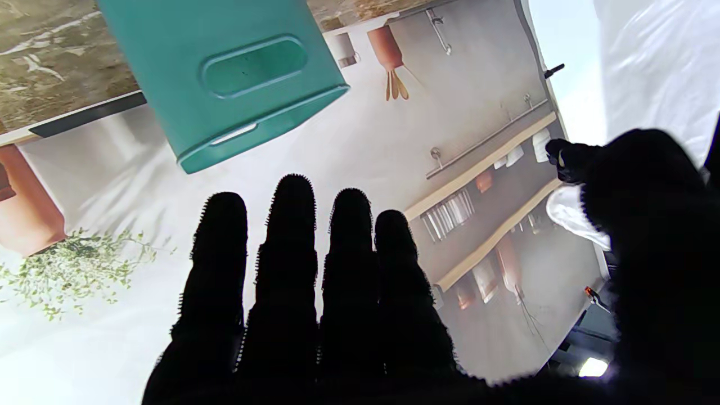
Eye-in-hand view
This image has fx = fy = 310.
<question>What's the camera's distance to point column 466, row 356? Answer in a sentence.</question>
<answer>Point column 466, row 356 appears at a camera distance of 82.3 centimetres.</answer>
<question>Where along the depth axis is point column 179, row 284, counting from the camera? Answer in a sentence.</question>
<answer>Judging by eye, point column 179, row 284 is 55.2 centimetres from the camera.</answer>
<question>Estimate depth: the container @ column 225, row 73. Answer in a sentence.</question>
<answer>Measured from the camera, the container @ column 225, row 73 is 21.6 centimetres away.</answer>
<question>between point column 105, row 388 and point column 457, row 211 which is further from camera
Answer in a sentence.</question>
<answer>As for point column 105, row 388 and point column 457, row 211, the farther away is point column 457, row 211.</answer>
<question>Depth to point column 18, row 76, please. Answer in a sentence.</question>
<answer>Point column 18, row 76 appears at a camera distance of 29.1 centimetres.</answer>
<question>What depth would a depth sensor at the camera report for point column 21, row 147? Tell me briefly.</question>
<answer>The depth of point column 21, row 147 is 44.3 centimetres.</answer>
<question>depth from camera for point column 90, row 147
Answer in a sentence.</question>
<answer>Point column 90, row 147 appears at a camera distance of 48.3 centimetres.</answer>
